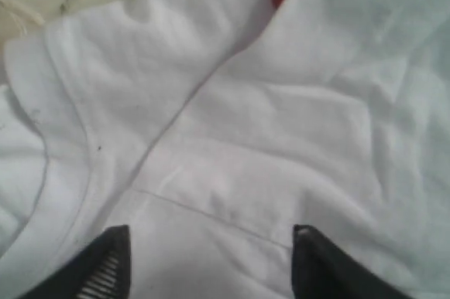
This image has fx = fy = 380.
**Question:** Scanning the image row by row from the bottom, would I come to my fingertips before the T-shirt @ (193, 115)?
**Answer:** Yes

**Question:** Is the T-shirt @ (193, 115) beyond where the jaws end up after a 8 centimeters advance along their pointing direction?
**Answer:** No

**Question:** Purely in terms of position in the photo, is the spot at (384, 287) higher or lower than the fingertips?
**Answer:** Lower

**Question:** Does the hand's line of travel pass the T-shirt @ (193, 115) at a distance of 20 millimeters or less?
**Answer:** No

